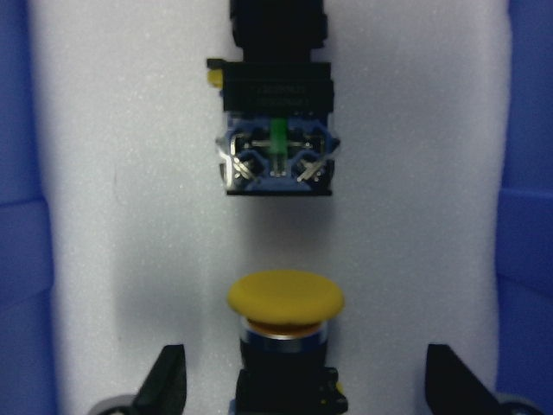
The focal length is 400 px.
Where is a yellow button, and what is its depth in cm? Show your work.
Location: (282, 297)
Edges: (227, 297), (343, 297)
Apparent size = 343 - 227 = 116 px
True size ≈ 4.1 cm
Distance from the camera = focal length · true size / apparent size = 400 · 4.1 / 116 = 14.1 cm
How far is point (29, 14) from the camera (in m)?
0.141
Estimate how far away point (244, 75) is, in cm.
11.5
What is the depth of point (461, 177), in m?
0.152
